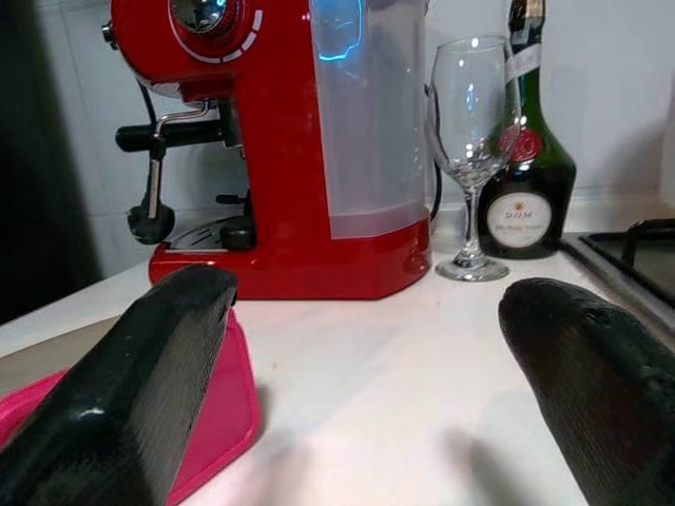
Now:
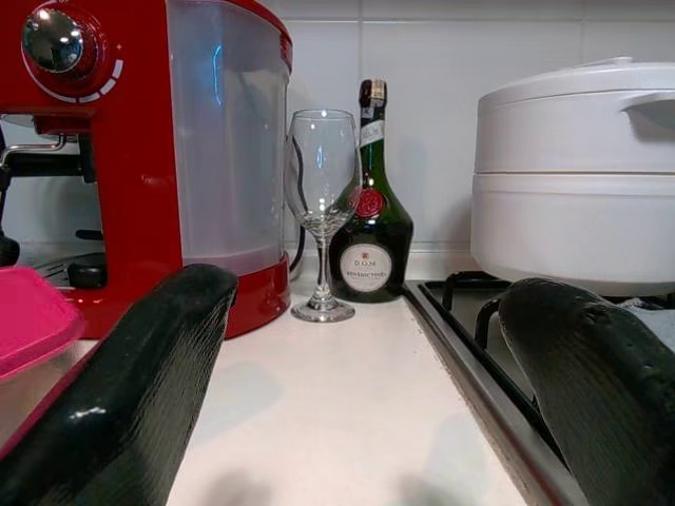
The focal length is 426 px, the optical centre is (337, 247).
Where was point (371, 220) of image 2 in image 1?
[525, 166]
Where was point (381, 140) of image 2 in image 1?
[536, 70]
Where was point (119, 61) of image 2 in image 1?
[259, 12]
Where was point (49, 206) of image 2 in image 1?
[191, 173]
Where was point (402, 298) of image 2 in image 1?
[560, 254]
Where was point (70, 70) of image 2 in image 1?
[214, 27]
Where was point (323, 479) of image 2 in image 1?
[531, 464]
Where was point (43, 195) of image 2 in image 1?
[185, 164]
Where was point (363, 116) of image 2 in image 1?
[514, 42]
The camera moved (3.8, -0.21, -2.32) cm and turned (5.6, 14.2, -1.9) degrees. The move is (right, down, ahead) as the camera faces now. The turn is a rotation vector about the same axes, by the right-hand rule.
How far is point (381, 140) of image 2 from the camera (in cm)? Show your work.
In image 1: (536, 70)
Lens distortion: small
Corrected for the turn = (536, 70) rotated by (-5.6, -14.2, 1.9) degrees = (419, 133)
Disparity in x = 419 - 381 = 38 px
Pixels from centre = 419 - 337 = 82 px
Depth = (focal length × move right - pixels from centre × move ahead) / disparity = (426 × 3.8 - 82 × (-2.32)) / 38 = (1618.8 - (-190.24)) / 38 = 1809.04 / 38 = 47.6 cm
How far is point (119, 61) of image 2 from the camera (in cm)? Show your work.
In image 1: (259, 12)
Lens distortion: small
Corrected for the turn = (259, 12) rotated by (-5.6, -14.2, 1.9) degrees = (157, 44)
Disparity in x = 157 - 119 = 38 px
Pixels from centre = 157 - 337 = -180 px
Depth = (focal length × move right - pixels from centre × move ahead) / disparity = (426 × 3.8 - (-180) × (-2.32)) / 38 = (1618.8 - 417.6) / 38 = 1201.2 / 38 = 31.6 cm
